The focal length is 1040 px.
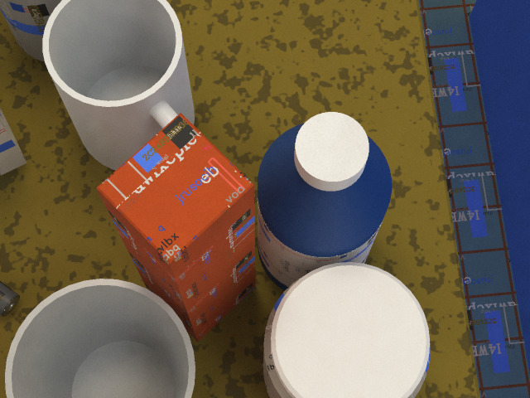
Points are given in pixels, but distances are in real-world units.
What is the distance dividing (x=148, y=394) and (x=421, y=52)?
0.824 feet

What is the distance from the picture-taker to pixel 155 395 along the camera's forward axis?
0.547m

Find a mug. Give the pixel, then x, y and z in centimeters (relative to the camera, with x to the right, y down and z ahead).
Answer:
(118, 69), at (-8.5, -7.5, 60.1)

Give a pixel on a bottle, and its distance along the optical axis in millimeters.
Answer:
(320, 197), 437 millimeters

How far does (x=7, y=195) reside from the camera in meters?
0.583

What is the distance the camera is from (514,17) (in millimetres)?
1234

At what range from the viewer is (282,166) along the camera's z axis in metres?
0.448

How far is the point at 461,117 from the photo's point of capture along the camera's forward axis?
141.0cm

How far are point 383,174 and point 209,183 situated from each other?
0.101 metres

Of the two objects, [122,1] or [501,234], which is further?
[501,234]

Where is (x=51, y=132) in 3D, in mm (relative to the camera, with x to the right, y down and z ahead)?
(-122, -38, 594)

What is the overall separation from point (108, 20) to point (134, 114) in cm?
6.8

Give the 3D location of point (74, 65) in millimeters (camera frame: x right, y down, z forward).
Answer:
(-102, -72, 555)

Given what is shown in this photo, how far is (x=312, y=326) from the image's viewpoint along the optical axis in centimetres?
46.1

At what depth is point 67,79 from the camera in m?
0.548

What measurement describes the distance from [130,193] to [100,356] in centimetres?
19.0

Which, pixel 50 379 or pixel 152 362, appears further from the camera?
pixel 152 362

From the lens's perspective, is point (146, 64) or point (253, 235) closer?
point (253, 235)

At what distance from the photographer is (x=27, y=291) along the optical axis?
1.860 ft
